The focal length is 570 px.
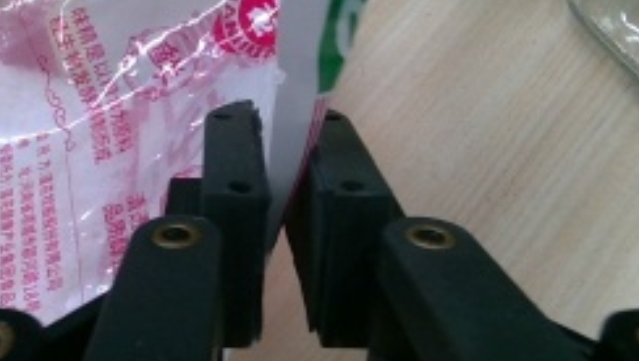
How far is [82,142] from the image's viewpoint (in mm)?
134

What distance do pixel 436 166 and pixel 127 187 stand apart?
3.30 inches

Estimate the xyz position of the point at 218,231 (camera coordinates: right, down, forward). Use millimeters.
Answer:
(-13, 7, 74)

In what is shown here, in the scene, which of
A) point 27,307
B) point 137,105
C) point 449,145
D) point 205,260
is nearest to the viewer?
point 205,260

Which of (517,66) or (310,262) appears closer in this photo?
(310,262)

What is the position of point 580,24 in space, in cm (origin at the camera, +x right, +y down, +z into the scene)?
(7.7, -4.7, 18.2)

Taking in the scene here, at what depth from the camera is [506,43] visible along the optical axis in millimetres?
182

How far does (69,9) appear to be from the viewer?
0.138 m

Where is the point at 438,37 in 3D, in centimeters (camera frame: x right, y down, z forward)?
(3.7, -4.6, 18.6)

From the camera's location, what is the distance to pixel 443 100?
17.3cm

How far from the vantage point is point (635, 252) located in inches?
5.66

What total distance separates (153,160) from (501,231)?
0.287 ft

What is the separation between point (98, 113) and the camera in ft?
0.447

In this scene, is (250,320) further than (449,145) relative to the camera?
No

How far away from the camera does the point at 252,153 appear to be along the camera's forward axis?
0.299 feet

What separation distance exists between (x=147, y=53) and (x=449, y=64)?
0.092 meters

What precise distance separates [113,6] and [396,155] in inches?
3.43

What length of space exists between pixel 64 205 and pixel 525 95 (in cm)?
12.9

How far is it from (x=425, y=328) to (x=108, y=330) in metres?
0.034

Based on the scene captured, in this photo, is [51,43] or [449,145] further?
[449,145]

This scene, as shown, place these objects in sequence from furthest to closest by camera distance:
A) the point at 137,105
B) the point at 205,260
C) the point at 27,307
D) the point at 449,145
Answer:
the point at 449,145 → the point at 137,105 → the point at 27,307 → the point at 205,260

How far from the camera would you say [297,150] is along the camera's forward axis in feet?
0.284

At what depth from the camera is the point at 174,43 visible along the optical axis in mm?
138
